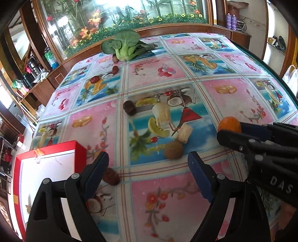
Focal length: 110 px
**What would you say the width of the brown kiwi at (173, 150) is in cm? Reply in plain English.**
The brown kiwi at (173, 150) has a width of 2.2 centimeters.

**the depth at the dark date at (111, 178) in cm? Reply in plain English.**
The camera's distance to the dark date at (111, 178) comes out to 11.7 centimeters.

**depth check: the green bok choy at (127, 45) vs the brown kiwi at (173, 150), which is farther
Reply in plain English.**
Comparing how far the green bok choy at (127, 45) and the brown kiwi at (173, 150) are from the camera, the farther is the green bok choy.

